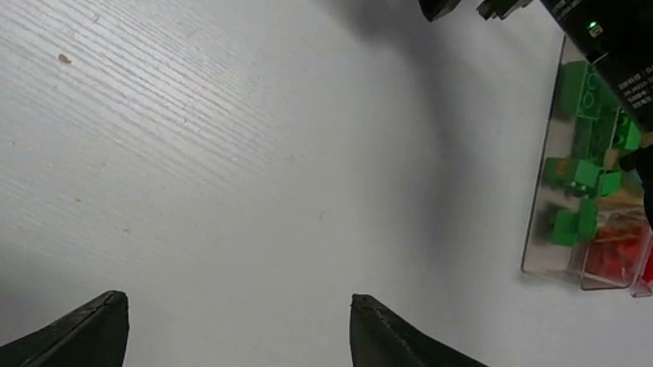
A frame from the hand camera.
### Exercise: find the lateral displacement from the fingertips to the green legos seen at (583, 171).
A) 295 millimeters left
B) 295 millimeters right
B

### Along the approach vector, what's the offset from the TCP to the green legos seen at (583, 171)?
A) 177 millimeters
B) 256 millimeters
B

